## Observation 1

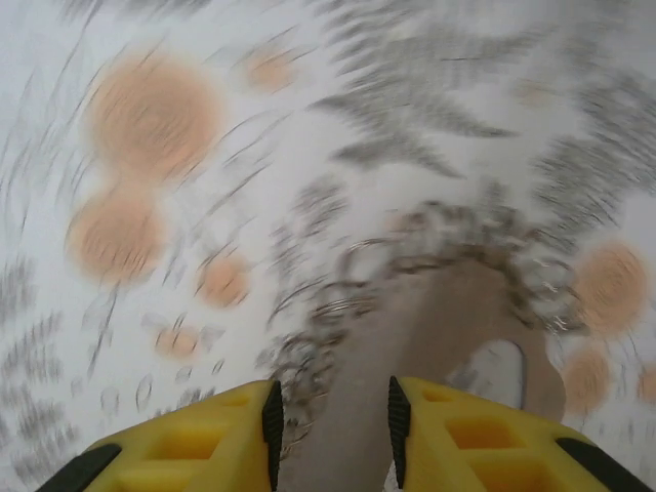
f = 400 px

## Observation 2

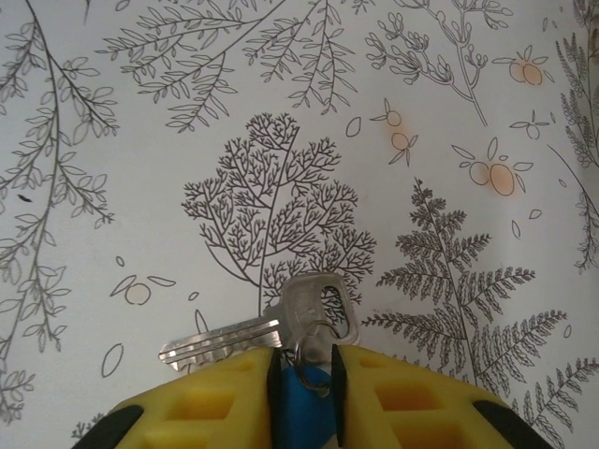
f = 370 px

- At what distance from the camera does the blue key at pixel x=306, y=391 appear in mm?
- Roughly 94 mm from the viewpoint.
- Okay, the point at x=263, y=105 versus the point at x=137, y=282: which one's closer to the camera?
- Closer: the point at x=137, y=282
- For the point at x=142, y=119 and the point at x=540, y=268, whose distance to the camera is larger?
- The point at x=540, y=268 is the more distant one.
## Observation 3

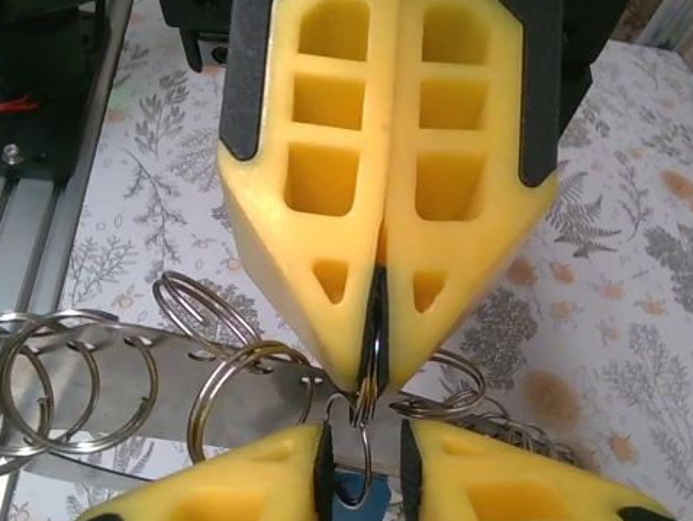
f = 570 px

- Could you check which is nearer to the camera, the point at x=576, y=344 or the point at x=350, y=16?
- Pretty sure it's the point at x=350, y=16.
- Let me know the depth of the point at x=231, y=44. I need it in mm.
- Depth: 86 mm.
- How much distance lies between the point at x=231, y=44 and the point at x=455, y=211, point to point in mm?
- Just about 44 mm.
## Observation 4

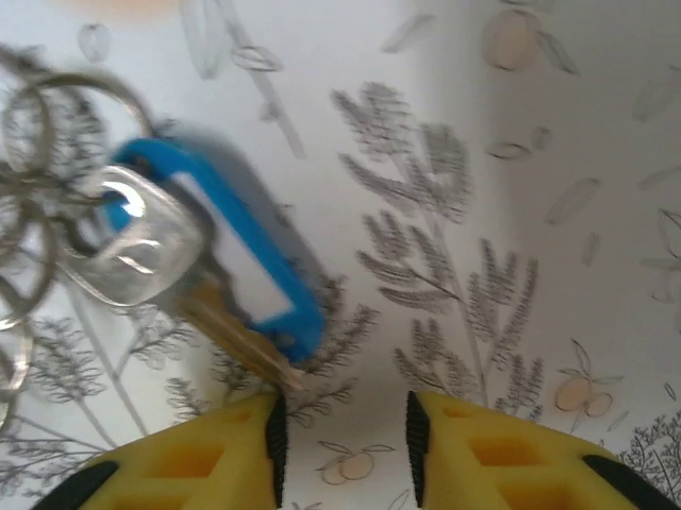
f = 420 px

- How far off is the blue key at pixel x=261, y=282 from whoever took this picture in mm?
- 79 mm, roughly.
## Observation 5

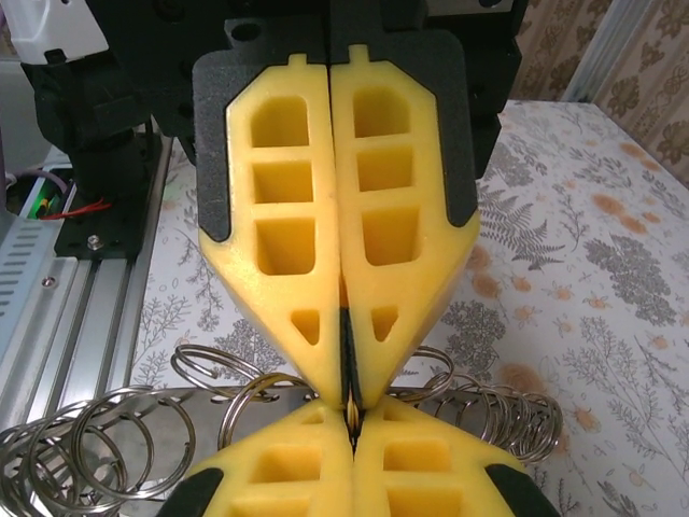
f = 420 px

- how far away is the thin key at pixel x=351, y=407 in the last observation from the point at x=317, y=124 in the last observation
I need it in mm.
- They're about 55 mm apart.
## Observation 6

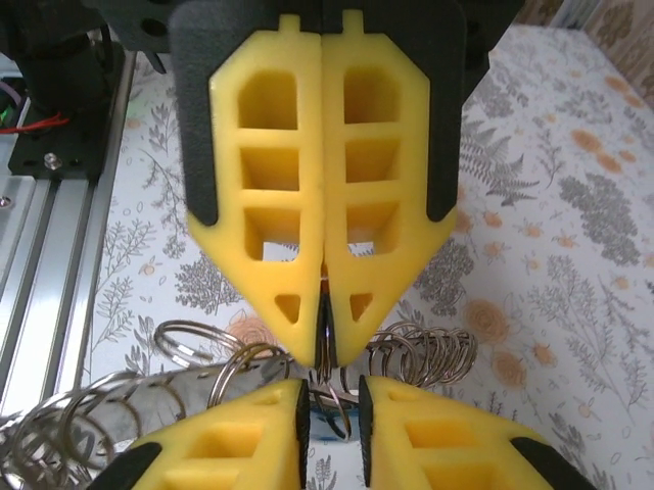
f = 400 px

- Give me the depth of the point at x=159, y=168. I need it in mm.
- Somewhere near 370 mm.
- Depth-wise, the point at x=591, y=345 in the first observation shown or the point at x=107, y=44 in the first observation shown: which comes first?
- The nearer one is the point at x=107, y=44 in the first observation shown.
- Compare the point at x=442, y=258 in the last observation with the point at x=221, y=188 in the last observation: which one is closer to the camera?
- The nearer one is the point at x=221, y=188 in the last observation.
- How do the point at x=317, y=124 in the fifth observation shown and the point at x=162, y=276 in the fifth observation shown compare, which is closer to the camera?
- The point at x=317, y=124 in the fifth observation shown is closer to the camera.
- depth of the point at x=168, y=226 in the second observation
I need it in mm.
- Maybe 101 mm.
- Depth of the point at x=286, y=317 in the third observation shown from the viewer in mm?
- Roughly 94 mm.
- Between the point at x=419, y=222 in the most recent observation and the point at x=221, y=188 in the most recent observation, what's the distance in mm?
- I get 38 mm.
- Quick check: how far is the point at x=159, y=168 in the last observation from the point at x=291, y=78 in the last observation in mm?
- I'd say 338 mm.
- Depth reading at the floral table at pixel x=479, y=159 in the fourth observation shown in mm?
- Somewhere near 78 mm.
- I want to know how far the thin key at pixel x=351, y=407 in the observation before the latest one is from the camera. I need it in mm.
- 81 mm, roughly.
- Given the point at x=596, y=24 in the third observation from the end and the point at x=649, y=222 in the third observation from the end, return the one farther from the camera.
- the point at x=649, y=222 in the third observation from the end
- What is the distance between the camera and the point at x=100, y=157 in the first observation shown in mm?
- The camera is 129 mm from the point at x=100, y=157 in the first observation shown.
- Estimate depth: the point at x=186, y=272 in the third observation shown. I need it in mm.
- Around 372 mm.
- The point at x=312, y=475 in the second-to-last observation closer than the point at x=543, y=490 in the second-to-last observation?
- Yes.
